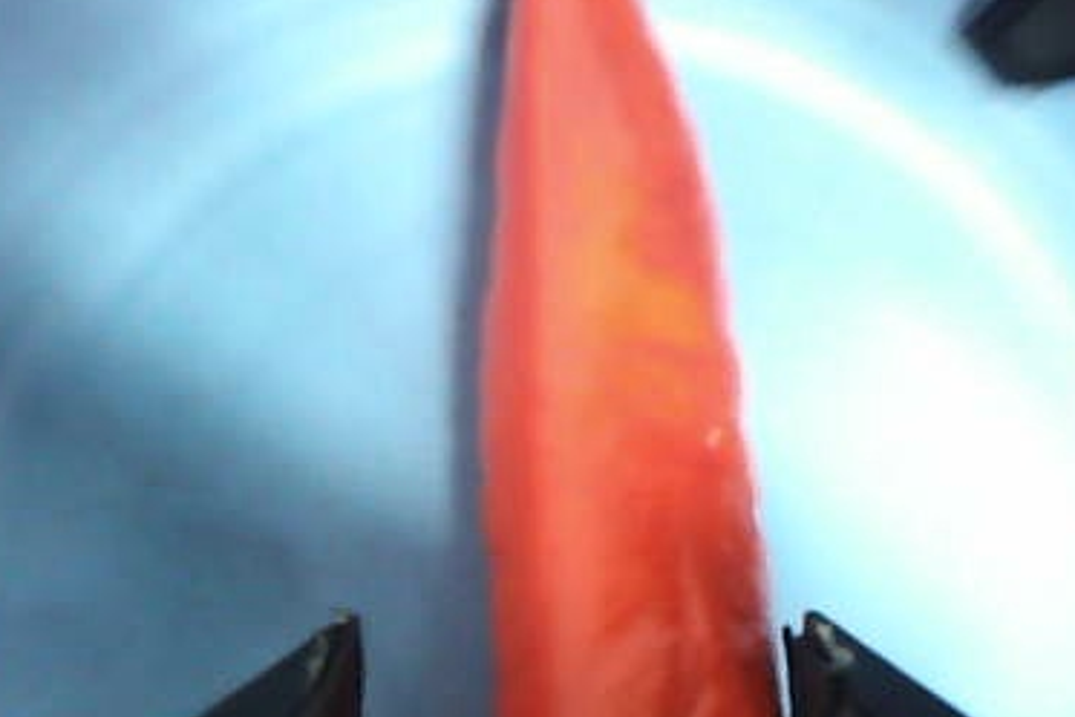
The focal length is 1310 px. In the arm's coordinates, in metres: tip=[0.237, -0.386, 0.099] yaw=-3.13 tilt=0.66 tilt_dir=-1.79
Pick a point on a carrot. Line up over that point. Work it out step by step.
Carrot: at (618, 427)
Going straight down, the gripper lands at: (564, 668)
Gap right in the image ≈ 0.007 m
Gap up in the image ≈ 0.028 m
Image right, in the arm's axes = (cos(yaw), sin(yaw)) = (cos(-3.13), sin(-3.13)) = (-1.000, -0.012)
Image up, in the arm's axes = (-sin(yaw), cos(yaw)) = (0.012, -1.000)
Move = gap right · image right + gap up · image up = 0.007 · (-1.000, -0.012) + 0.028 · (0.012, -1.000) = (-0.007, -0.028) m
New position = tip + move = (0.237, -0.386) + (-0.007, -0.028) = (0.230, -0.414) m
Length of the move = √((-0.007)² + (-0.028)²) = 0.029 m
Lined up already (within 0.02 m)? 0.029 ≥ 0.02, so no
